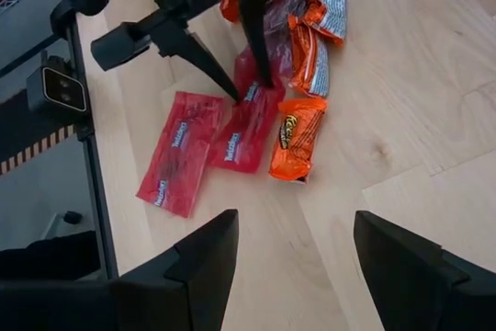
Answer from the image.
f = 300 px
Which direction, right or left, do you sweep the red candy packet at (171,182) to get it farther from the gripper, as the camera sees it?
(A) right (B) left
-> B
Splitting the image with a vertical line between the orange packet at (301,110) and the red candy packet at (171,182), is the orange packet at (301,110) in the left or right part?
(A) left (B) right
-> B
